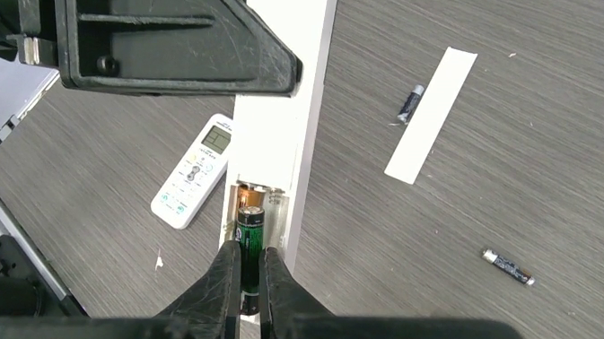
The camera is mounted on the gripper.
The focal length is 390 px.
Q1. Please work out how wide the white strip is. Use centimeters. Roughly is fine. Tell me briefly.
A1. The true width of the white strip is 3 centimetres.

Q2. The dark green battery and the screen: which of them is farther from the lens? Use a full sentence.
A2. Between the screen and the dark green battery, the one that lies farther from the camera is the screen.

